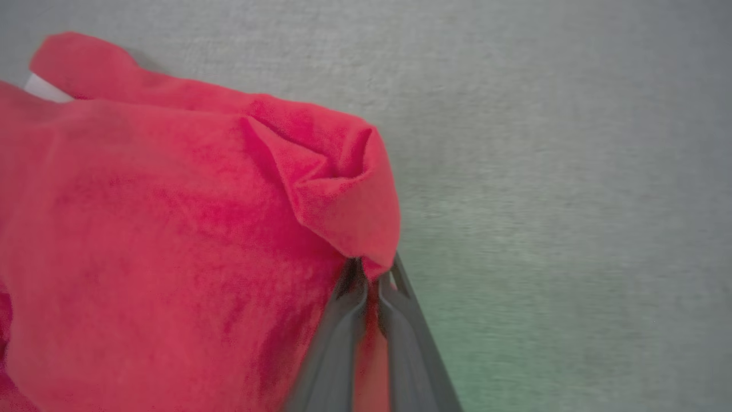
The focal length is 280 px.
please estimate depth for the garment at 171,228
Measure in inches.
about 4.6 in
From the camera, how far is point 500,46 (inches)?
about 5.7 in
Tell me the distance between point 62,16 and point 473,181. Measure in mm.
about 268 mm
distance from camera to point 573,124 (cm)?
about 13.3 cm
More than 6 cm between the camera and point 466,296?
yes
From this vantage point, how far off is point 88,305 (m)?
about 0.110 m
